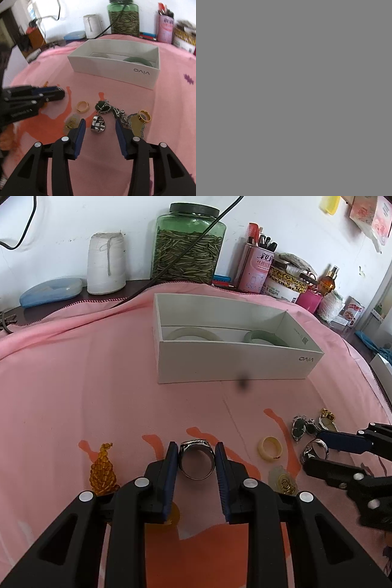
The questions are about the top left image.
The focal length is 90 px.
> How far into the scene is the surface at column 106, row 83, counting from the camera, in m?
0.17
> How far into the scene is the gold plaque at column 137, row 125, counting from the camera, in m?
0.11
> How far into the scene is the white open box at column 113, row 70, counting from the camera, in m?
0.16
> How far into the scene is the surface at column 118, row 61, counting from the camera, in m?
0.14
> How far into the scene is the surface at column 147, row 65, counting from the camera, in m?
0.17
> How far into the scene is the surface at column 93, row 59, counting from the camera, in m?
0.16
